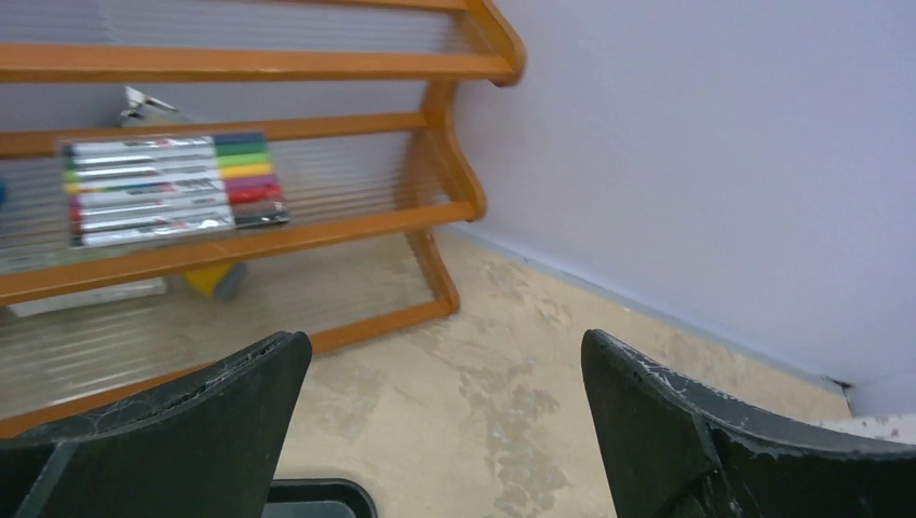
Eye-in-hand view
What's the left-right separation from the fingertips to the wooden rack at pixel (250, 243)? Answer in a sentence.
Taken left-right from the claw, the wooden rack at pixel (250, 243) is located 160 mm to the left.
What forward advance puts the fingertips level with the wooden rack at pixel (250, 243)? Answer in a sentence.
Along where the gripper points, the separation between its tips and the wooden rack at pixel (250, 243) is 171 mm.
